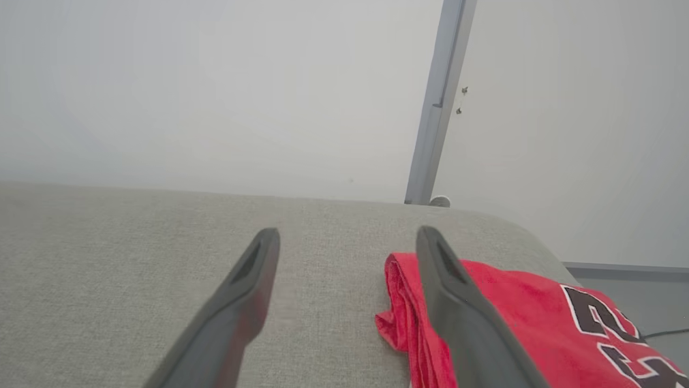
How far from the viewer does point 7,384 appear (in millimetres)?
209

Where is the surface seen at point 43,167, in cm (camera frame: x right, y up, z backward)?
(-54.3, 4.7, -58.0)

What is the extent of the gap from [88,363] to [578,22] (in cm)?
78.7

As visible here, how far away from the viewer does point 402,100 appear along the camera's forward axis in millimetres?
589

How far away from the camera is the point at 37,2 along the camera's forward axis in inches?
17.96

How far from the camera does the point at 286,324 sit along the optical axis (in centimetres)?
27.4

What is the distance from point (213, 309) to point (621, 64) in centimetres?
80.3

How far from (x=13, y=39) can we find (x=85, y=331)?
0.522 meters

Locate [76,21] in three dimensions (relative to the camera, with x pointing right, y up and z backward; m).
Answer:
(-0.405, 0.260, -0.475)

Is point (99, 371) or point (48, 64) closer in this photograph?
point (99, 371)

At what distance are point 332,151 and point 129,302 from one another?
0.421 m

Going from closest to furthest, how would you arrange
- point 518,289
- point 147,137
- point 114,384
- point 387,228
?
point 114,384
point 518,289
point 387,228
point 147,137

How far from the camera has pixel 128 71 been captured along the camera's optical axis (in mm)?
520

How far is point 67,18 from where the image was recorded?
47.2 cm

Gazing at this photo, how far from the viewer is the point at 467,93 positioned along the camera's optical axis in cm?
61.1

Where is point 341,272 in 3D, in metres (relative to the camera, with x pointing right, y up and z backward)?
(-0.003, -0.077, -0.333)

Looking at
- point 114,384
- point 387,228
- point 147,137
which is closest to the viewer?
point 114,384

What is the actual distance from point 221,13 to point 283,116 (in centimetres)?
18.4

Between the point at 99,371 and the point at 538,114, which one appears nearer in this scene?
the point at 99,371

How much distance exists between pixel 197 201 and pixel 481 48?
0.519 m

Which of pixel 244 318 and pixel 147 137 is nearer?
pixel 244 318

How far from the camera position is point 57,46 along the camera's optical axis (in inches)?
19.27

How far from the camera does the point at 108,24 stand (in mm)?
483
